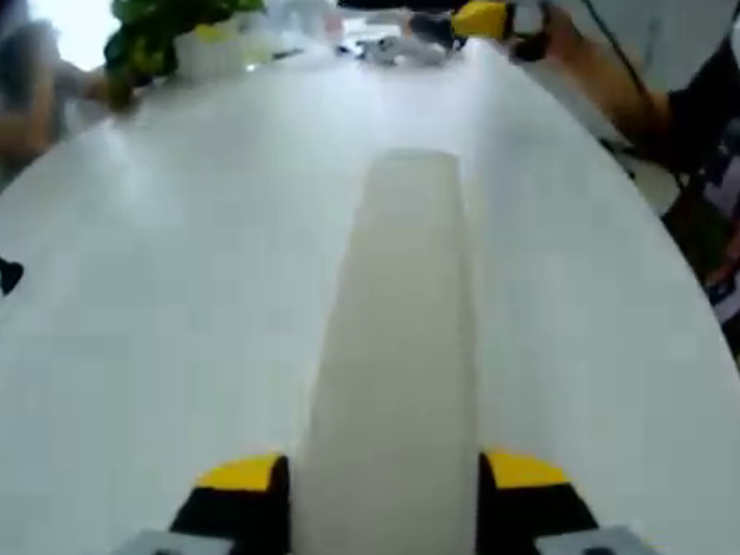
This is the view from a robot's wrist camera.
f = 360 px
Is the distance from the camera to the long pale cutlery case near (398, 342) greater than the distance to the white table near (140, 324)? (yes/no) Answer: No
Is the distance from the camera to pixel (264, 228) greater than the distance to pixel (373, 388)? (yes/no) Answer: Yes
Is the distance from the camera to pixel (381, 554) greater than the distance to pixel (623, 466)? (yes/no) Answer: No
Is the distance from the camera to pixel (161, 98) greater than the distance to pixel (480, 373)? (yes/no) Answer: Yes
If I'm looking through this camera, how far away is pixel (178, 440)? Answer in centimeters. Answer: 12.6
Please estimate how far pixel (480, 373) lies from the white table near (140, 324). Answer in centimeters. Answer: 18.6
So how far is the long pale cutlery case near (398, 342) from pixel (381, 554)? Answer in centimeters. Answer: 7.0
